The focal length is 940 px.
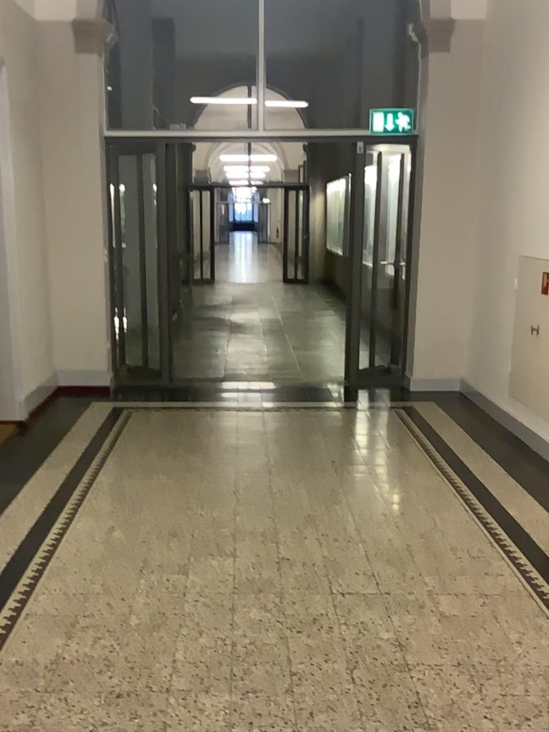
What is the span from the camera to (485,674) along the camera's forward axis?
122 inches

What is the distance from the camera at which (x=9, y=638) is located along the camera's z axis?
3291mm

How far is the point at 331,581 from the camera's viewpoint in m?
3.87

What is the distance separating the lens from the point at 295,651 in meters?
3.25

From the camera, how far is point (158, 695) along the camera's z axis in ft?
9.58

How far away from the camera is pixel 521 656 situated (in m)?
3.23

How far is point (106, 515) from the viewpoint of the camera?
183 inches

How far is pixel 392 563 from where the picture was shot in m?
4.07

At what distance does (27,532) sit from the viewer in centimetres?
436
